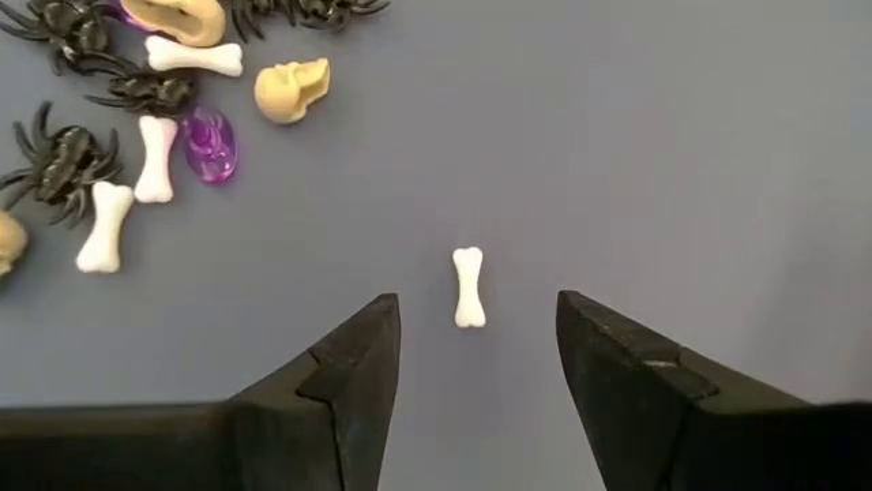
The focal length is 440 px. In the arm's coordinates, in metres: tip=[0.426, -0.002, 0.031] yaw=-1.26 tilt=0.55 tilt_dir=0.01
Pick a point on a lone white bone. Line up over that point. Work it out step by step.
Lone white bone: pixel (469, 285)
Where the gripper would land: (450, 322)
Error right in the picture ≈ 0.006 m
Error up in the picture ≈ 0.012 m
Picture right, in the arm's axes = (cos(yaw), sin(yaw)) = (cos(-1.26), sin(-1.26)) = (0.306, -0.952)
Picture up, in the arm's axes = (-sin(yaw), cos(yaw)) = (0.952, 0.306)
Move = error right × picture right + error up × picture up = 0.006 × (0.306, -0.952) + 0.012 × (0.952, 0.306) = (0.013, -0.002) m
Target = tip + move = (0.426, -0.002) + (0.013, -0.002) = (0.439, -0.004) m
Distance to move = √(0.013² + (-0.002)²) = 0.013 m
Lined up already (within 0.02 m)? 0.013 < 0.02, so yes
